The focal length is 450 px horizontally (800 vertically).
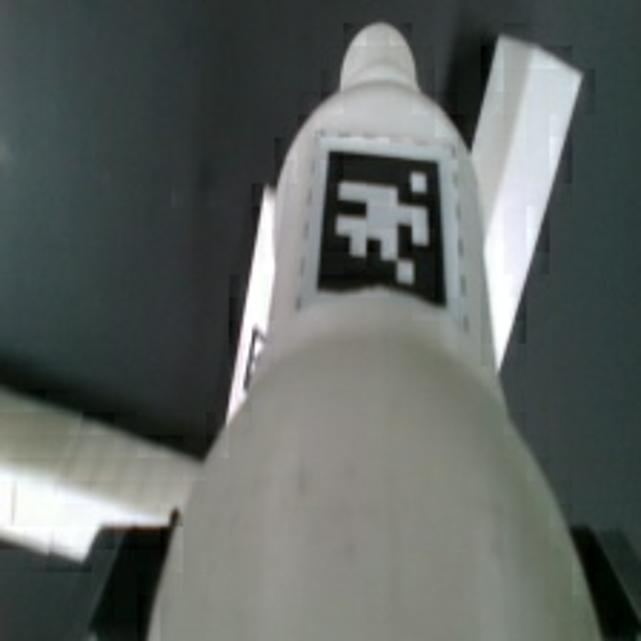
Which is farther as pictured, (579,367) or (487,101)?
(579,367)

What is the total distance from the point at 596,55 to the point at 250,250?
0.159 m

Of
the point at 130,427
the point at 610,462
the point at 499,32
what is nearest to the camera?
the point at 499,32

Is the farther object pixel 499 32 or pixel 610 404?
pixel 610 404

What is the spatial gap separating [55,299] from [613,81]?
0.254m

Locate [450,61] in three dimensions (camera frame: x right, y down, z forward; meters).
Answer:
(0.053, -0.061, 0.192)

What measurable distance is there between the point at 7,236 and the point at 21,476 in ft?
0.191

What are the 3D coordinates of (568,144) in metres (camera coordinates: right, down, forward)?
(0.110, -0.043, 0.205)

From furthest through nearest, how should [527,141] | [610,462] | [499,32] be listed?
[610,462] → [499,32] → [527,141]

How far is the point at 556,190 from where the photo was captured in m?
0.210

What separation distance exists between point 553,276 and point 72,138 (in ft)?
0.720

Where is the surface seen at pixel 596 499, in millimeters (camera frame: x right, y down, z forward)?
(153, 59, 256)

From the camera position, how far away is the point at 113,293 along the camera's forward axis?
0.205m

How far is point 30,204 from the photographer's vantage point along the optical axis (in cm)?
19.2

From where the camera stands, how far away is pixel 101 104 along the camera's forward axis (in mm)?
185

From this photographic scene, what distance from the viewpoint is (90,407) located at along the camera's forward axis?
0.217 meters

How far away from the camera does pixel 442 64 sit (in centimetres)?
19.2

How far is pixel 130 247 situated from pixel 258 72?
2.83 inches

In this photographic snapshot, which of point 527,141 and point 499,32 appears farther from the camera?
point 499,32

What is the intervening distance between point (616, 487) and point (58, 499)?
0.284m

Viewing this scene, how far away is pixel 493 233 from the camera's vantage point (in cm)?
17.9

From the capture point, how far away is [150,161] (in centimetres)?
19.2

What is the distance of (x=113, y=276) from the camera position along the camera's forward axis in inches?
7.98
